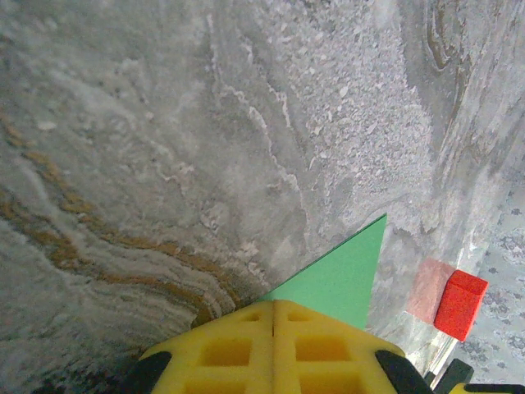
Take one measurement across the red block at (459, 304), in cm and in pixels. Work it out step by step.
True size ≈ 6.5 cm
Endpoints: (448, 333), (471, 275)
Size in pixels = √((471 − 448)² + (333 − 275)²) = 62 px
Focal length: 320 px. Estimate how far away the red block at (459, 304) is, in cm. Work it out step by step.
Depth = focal length × true size / size in pixels = 320 × 6.5 / 62 = 33.5 cm
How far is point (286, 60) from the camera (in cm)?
6.7
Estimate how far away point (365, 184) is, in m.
0.113
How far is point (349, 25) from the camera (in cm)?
7.9
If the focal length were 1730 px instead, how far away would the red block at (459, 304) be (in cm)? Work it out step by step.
Depth = focal length × true size / size in pixels = 1730 × 6.5 / 62 = 181.4 cm
